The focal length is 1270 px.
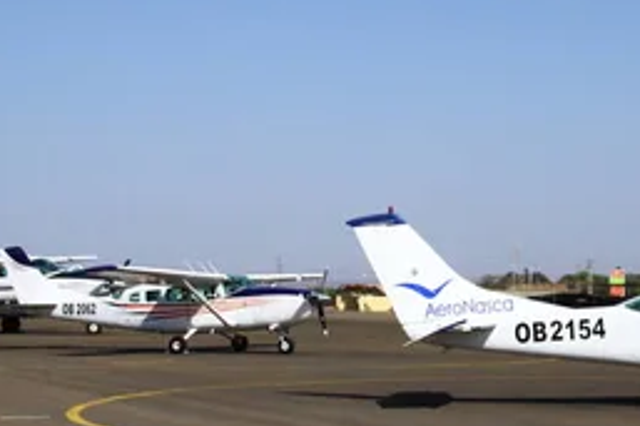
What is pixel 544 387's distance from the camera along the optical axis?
84.3 ft

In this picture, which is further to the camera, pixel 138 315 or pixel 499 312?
pixel 138 315

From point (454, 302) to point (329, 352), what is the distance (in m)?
18.5

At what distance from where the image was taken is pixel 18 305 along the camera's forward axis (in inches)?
1927

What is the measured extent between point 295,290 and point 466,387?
14363mm

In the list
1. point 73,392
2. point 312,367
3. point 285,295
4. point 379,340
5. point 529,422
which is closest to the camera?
point 529,422

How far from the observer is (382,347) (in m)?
42.8

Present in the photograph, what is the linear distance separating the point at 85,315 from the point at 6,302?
44.5ft

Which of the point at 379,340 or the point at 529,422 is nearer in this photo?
the point at 529,422

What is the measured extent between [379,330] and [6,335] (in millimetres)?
16881

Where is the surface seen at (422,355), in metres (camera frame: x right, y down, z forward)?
(3.10, 4.31, 38.51)

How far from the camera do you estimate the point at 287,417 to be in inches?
784

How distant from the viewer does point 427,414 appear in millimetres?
20189

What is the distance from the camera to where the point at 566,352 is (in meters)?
20.9

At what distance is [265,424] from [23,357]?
20.5 meters

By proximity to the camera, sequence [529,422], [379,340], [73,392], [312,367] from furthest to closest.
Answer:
[379,340] > [312,367] > [73,392] > [529,422]

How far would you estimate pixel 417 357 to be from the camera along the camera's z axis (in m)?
37.0

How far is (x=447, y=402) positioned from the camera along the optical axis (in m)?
22.4

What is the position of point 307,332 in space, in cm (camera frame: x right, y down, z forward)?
(-51, 532, 5701)

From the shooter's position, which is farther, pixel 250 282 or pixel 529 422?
pixel 250 282

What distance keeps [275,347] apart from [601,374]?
48.9 feet

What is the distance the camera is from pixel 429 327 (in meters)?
21.3

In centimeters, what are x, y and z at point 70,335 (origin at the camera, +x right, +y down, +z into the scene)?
(-1027, 508, 5447)
